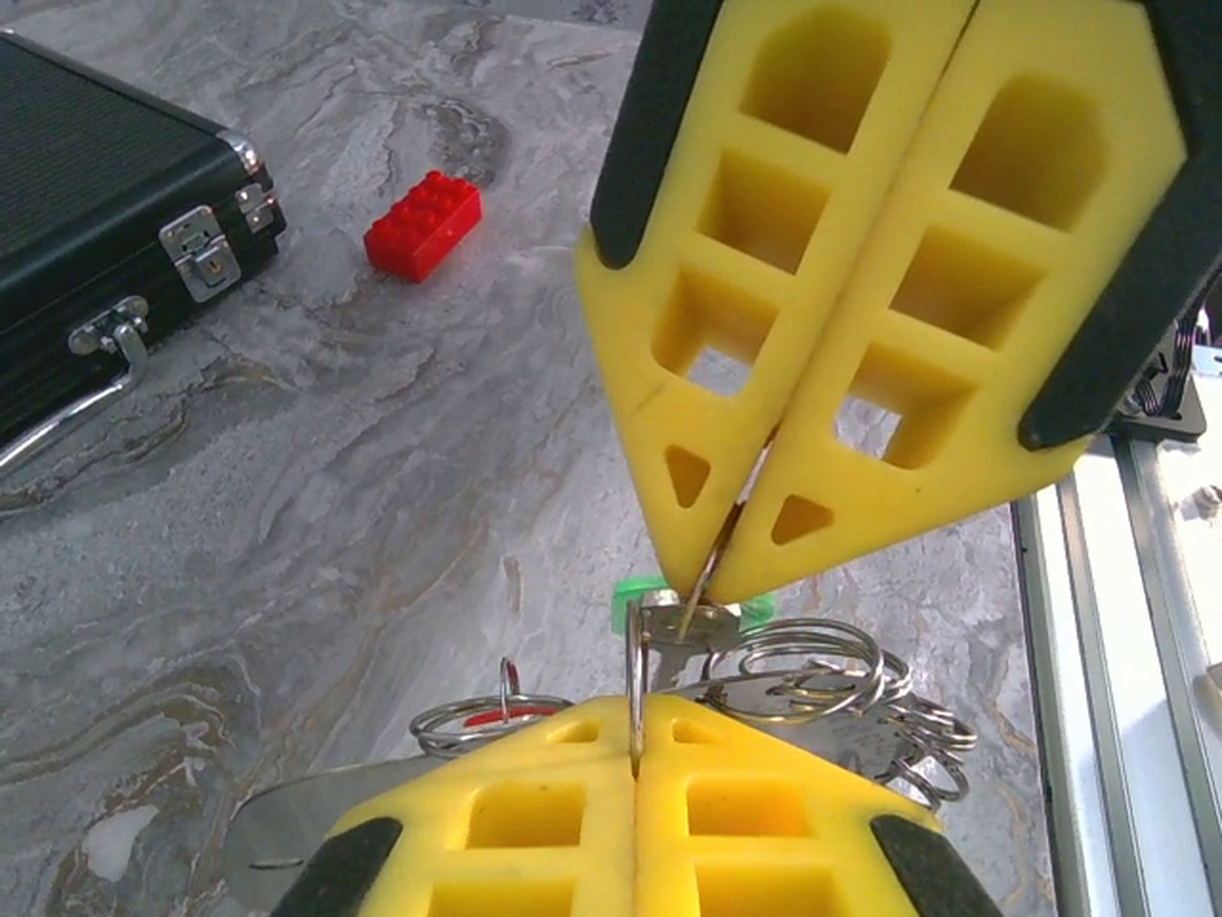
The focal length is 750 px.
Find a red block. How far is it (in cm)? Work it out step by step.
Position in the image: (422, 224)
Edges: (379, 270), (467, 182)
Size in the image = sqrt((467 - 379)^2 + (270 - 182)^2) = 124 px
True size: about 6.8 cm
Distance from the camera = focal length * true size / size in the image = 750 * 6.8 / 124 = 41.1 cm
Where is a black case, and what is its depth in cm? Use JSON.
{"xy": [96, 287], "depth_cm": 30.9}
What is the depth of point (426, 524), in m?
0.304
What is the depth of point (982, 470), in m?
0.068
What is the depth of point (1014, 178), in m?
0.069
